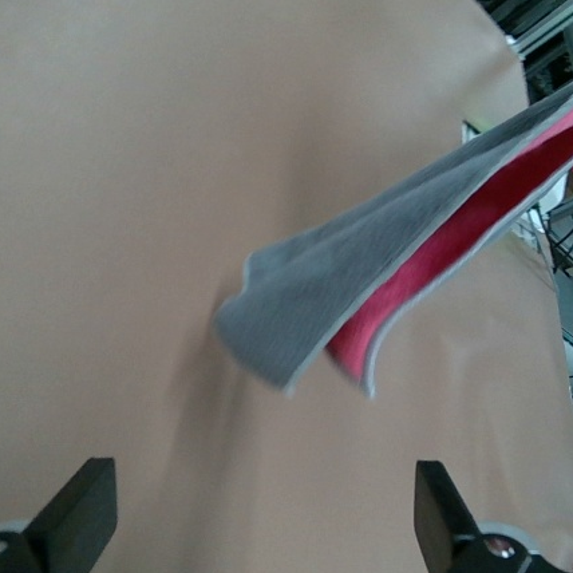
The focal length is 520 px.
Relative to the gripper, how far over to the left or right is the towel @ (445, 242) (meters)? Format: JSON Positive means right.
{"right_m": 0.084}
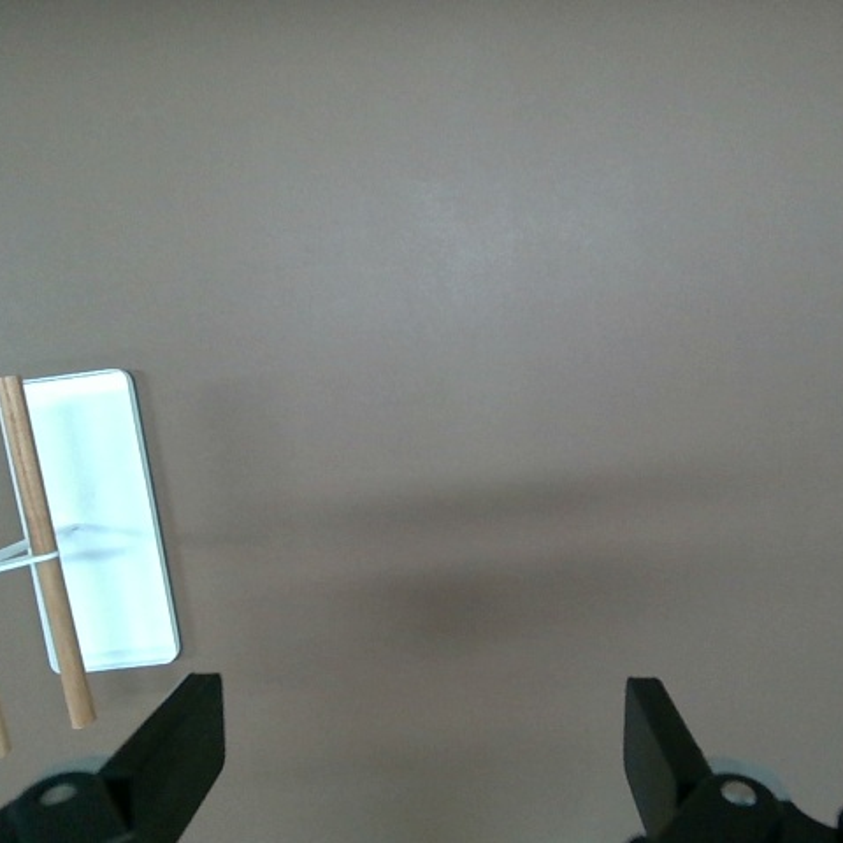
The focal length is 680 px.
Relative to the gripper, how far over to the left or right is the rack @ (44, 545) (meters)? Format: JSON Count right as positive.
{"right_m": -0.262}
